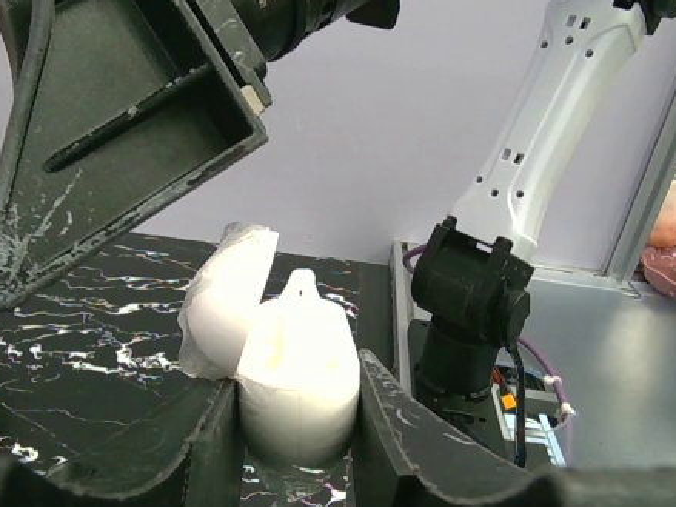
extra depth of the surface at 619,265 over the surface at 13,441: 15 in.
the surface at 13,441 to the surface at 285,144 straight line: 19 in.
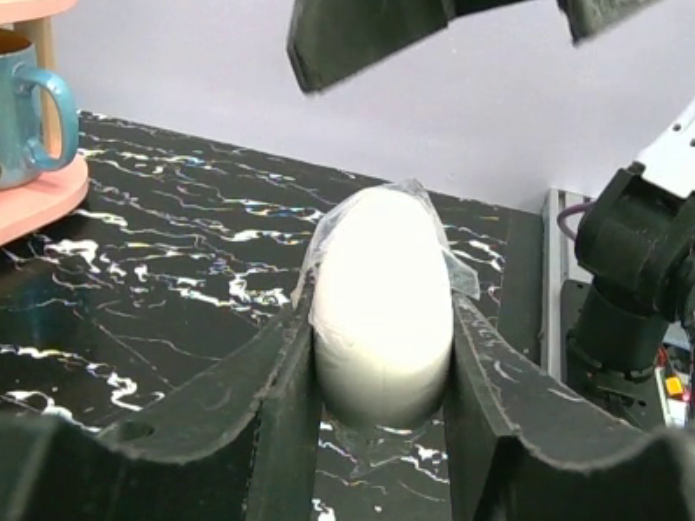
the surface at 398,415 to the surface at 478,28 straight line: 27 in.
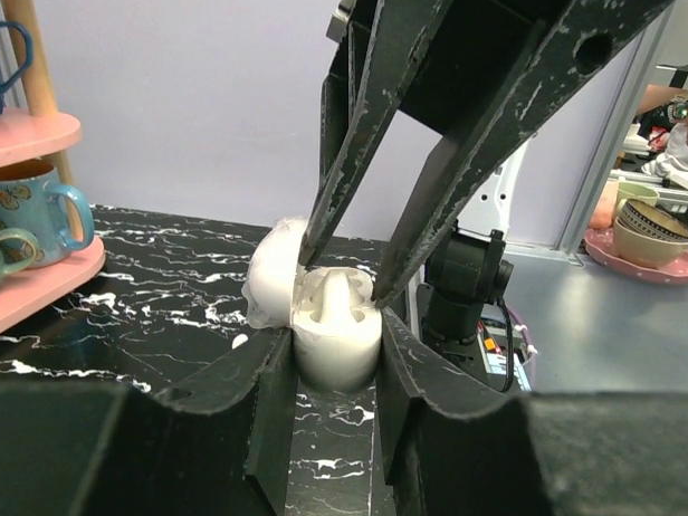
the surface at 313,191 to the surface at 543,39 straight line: 27 in.
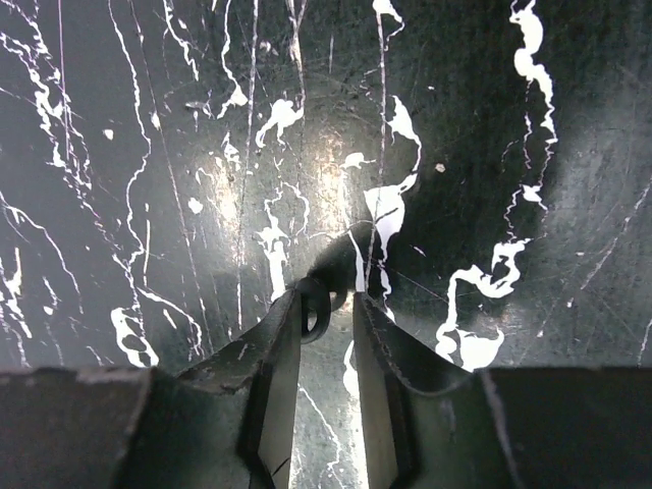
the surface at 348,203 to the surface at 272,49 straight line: 2 in.
